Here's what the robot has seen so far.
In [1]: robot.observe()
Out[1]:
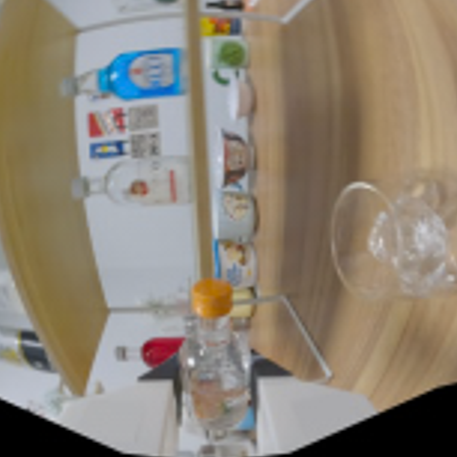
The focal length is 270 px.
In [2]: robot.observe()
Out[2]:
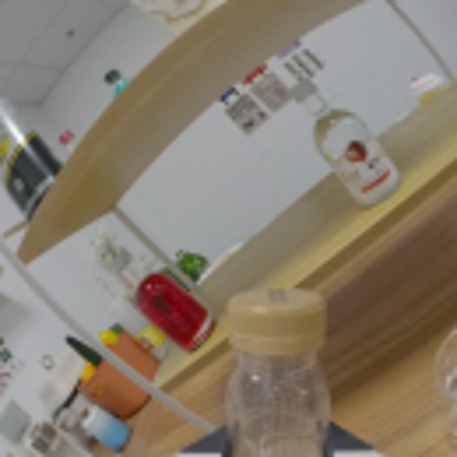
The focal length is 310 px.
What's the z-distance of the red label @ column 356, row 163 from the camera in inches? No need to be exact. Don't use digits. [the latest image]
Seven inches.
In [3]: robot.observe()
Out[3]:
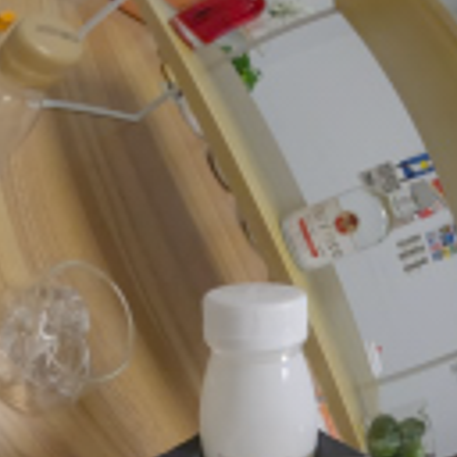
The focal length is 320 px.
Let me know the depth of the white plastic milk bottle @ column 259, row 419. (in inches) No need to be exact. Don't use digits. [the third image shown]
Three inches.
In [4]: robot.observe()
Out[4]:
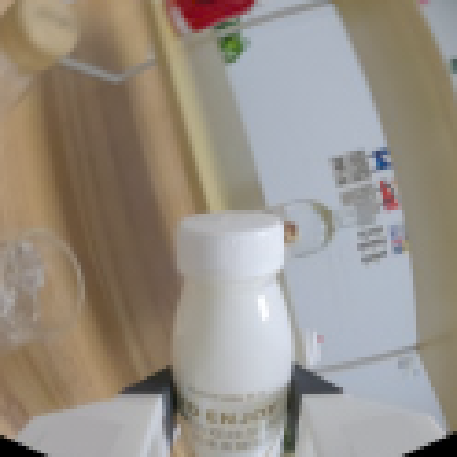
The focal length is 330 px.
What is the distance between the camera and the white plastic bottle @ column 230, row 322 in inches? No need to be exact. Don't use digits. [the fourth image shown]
Four inches.
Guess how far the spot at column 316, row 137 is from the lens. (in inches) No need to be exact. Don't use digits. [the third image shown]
Seventy-five inches.
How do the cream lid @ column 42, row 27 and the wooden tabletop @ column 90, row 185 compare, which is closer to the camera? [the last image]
The cream lid.
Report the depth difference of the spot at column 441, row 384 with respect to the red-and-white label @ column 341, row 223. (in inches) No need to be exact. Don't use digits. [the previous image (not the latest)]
Sixty-two inches.
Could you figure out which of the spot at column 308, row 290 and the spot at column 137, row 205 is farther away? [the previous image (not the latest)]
The spot at column 137, row 205.
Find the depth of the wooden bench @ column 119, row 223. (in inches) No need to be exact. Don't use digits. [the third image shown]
Twelve inches.
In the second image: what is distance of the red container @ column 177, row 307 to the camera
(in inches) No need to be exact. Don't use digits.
Nine inches.
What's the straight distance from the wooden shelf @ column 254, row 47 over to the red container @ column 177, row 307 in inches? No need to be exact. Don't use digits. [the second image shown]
Nine inches.
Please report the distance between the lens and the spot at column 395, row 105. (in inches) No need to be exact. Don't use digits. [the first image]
Six inches.
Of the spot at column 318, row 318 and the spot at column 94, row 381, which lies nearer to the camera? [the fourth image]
The spot at column 94, row 381.
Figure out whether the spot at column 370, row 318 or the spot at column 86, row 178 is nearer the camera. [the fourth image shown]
The spot at column 86, row 178.
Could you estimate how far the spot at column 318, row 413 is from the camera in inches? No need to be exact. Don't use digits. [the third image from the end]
Three inches.
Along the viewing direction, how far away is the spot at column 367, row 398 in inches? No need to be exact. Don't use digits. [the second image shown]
Ten inches.
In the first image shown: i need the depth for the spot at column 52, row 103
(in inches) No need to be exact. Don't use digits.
Nine inches.
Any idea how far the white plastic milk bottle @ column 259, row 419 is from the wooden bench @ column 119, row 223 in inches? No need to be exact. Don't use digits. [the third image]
Eleven inches.
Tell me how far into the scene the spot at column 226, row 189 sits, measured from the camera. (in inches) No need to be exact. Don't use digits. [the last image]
Ten inches.
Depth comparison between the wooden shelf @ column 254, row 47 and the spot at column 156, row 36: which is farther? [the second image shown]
The spot at column 156, row 36.
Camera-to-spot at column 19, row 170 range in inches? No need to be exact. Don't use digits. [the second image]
Eight inches.
